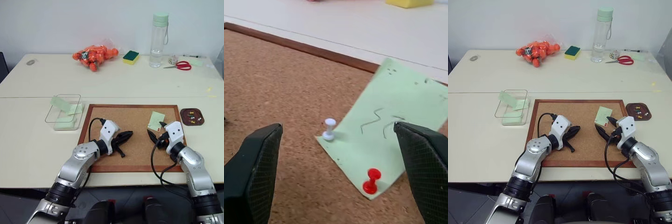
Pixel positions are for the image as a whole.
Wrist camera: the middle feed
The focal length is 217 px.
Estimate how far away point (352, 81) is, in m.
0.20
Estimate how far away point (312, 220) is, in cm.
9.7
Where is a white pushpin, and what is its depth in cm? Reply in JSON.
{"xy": [330, 128], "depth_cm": 13.3}
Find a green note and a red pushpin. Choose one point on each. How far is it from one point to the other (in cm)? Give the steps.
Green note: at (401, 116), depth ≈ 12.4 cm
Red pushpin: at (371, 181), depth ≈ 10.8 cm
Gap in the image plane ≈ 3.9 cm
Depth gap = 12.4 - 10.8 = 1.6 cm
Total distance = sqrt(gap in the image plane^2 + depth gap^2) = sqrt(3.9^2 + 1.6^2) = 4.2 cm
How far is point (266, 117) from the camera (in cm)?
15.5
